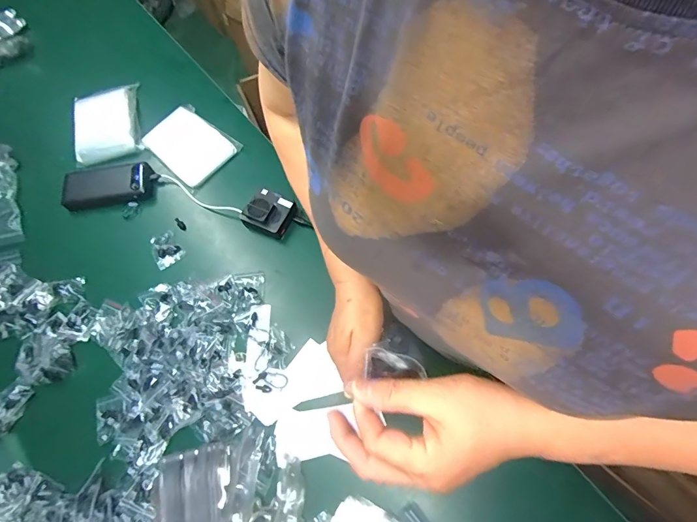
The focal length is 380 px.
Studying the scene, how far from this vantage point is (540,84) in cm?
13.1

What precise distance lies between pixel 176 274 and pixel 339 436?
0.48 metres

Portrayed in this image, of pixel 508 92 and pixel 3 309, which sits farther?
pixel 3 309

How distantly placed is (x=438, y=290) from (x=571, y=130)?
0.11m

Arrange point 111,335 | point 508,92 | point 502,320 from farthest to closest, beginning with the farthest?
point 111,335
point 502,320
point 508,92

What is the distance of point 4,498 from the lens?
0.54 m

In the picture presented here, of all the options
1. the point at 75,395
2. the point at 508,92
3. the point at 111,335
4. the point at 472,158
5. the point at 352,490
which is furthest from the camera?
the point at 75,395

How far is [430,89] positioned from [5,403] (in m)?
0.76

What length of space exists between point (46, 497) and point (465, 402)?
0.63m

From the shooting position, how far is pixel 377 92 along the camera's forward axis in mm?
180

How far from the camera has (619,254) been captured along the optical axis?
0.15 m

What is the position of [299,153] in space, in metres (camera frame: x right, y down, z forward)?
(-0.052, -0.114, 0.407)

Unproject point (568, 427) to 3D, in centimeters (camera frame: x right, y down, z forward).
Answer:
(14.7, 11.0, 25.5)

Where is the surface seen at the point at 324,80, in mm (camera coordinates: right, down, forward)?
(-12, -92, 196)

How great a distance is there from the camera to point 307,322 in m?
0.62

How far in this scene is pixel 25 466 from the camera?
1.859 feet

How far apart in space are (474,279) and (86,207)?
0.76m

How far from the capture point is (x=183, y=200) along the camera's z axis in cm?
73.0

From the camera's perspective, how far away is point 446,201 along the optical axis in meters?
0.18

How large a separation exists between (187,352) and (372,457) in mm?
409

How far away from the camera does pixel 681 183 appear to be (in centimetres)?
12.4

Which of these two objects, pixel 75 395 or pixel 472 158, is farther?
pixel 75 395

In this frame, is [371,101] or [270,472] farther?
[270,472]
